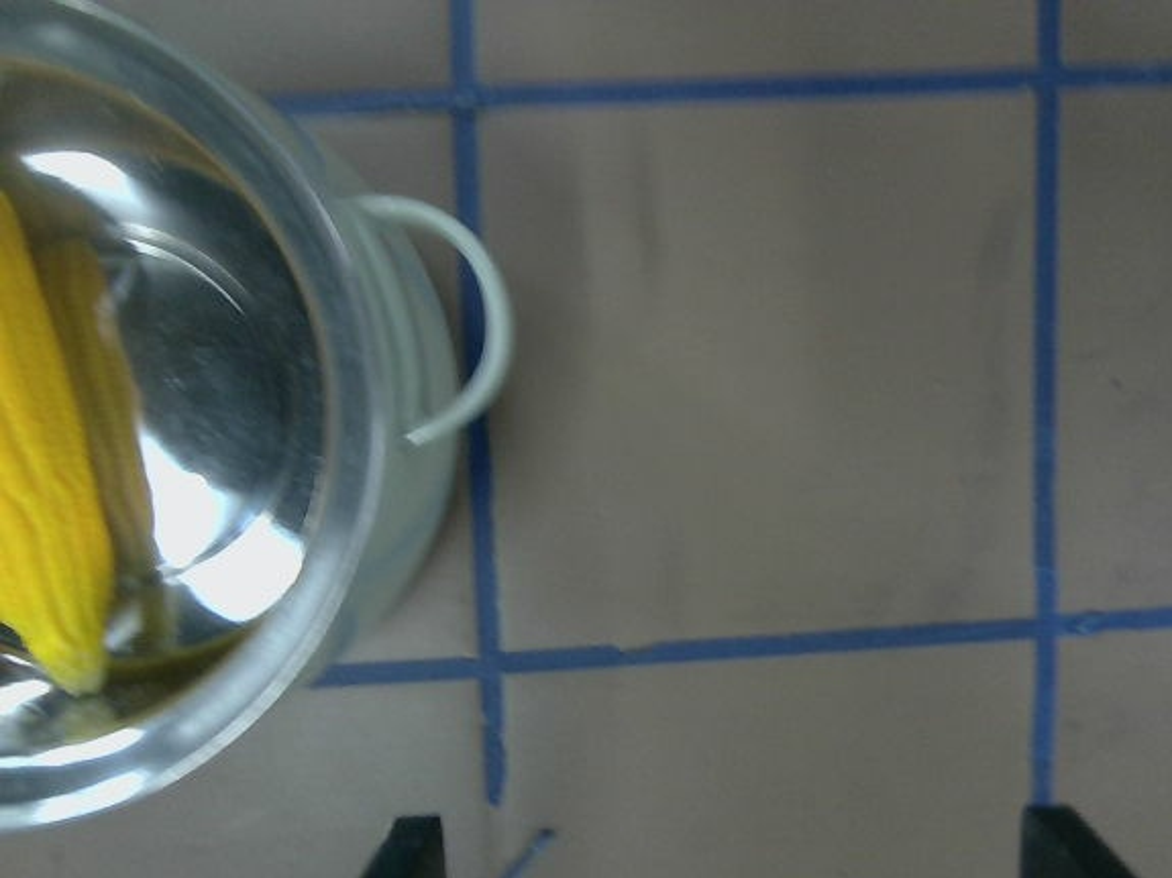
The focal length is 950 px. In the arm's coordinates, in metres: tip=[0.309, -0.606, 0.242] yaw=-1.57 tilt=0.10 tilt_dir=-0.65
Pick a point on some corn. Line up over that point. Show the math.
Corn: pixel (56, 569)
Spot straight below the gripper: (654, 614)
Offset right in the picture ≈ -0.196 m
Offset up in the picture ≈ 0.034 m
Picture right, in the arm's axes = (cos(yaw), sin(yaw)) = (cos(-1.57), sin(-1.57)) = (0.001, -1.000)
Picture up, in the arm's axes = (-sin(yaw), cos(yaw)) = (1.000, 0.001)
Move = offset right × picture right + offset up × picture up = -0.196 × (0.001, -1.000) + 0.034 × (1.000, 0.001) = (0.034, 0.196) m
Goal = tip + move = (0.309, -0.606) + (0.034, 0.196) = (0.343, -0.410) m
Length of the move = √(0.034² + 0.196²) = 0.199 m
Lined up before the move (within 0.02 m)? 0.199 ≥ 0.02, so no
